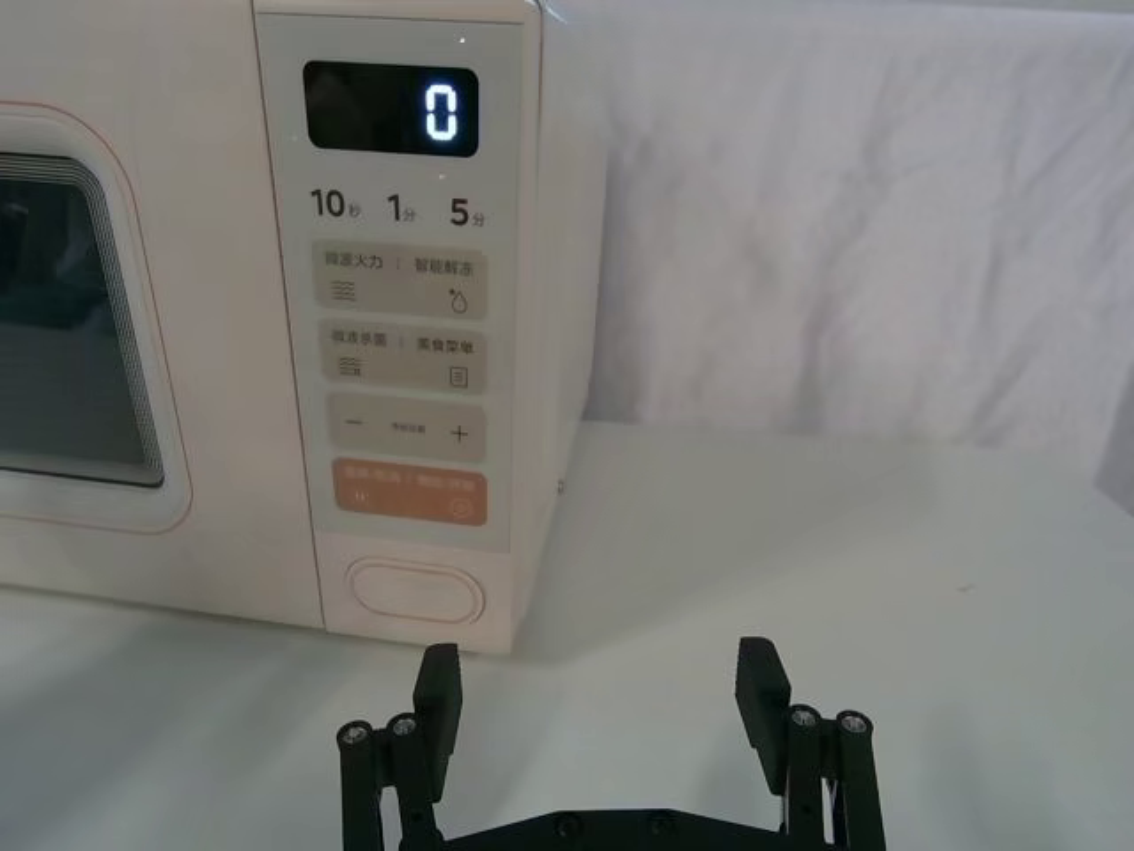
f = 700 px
Longest visible extent of the orange key? Reply in plain English. -> around 59 millimetres
Longest visible extent of the button? Reply in plain English. -> It's 56 millimetres long.
what is distance of the orange key to the camera
Reply in plain English. -> Approximately 259 millimetres.
Where along the depth axis is the button, counting from the camera? Reply in plain English. -> It's about 280 millimetres away.
